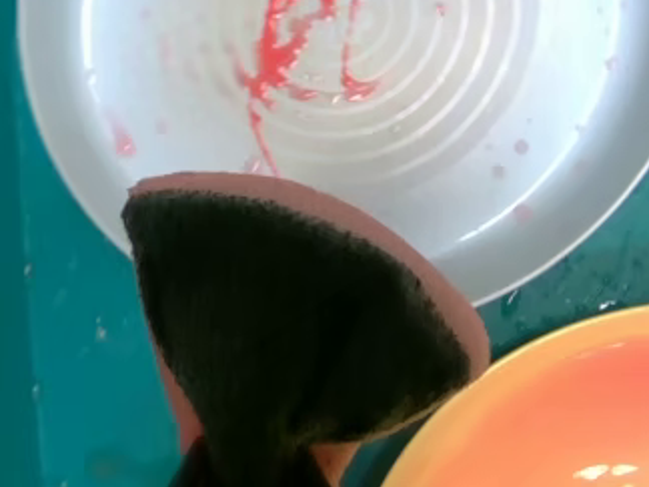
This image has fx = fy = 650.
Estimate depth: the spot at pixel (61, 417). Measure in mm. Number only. 209
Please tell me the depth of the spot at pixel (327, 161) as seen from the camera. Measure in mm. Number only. 196
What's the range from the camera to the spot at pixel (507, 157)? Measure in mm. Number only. 191
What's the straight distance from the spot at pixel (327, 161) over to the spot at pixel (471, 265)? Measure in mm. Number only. 51
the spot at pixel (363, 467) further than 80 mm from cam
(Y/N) Y
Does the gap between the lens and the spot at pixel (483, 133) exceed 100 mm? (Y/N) Y
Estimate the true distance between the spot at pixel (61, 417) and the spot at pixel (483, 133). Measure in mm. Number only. 161
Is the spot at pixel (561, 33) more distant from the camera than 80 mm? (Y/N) Y
